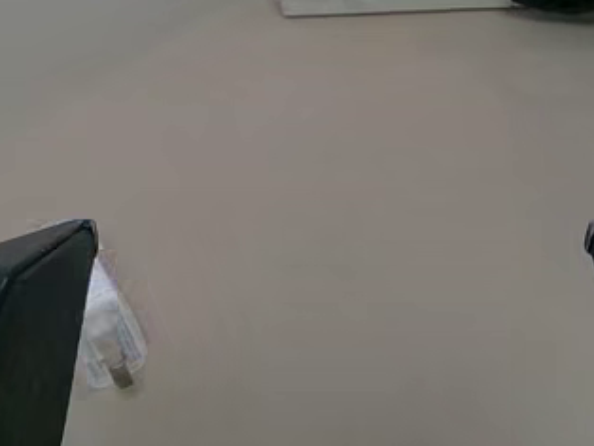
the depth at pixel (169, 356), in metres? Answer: Approximately 0.271 metres.
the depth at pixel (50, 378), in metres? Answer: Approximately 0.082 metres.
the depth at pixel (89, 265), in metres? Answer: Approximately 0.099 metres.
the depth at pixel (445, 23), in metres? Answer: Approximately 0.391 metres.
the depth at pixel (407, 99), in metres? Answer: Approximately 0.353 metres.
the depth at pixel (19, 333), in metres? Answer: Approximately 0.073 metres.
